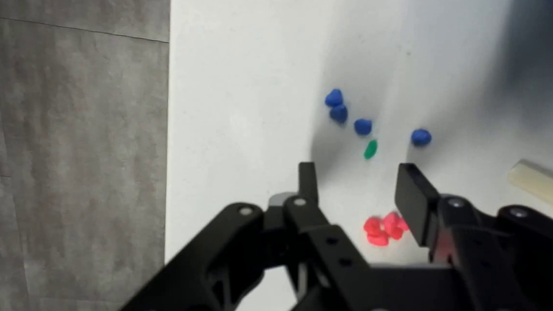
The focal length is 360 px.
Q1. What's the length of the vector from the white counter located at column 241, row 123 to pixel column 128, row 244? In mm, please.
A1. 1187 mm

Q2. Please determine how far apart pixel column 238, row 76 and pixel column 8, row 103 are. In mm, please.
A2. 1137 mm

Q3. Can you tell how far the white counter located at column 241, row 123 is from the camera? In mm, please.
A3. 169 mm

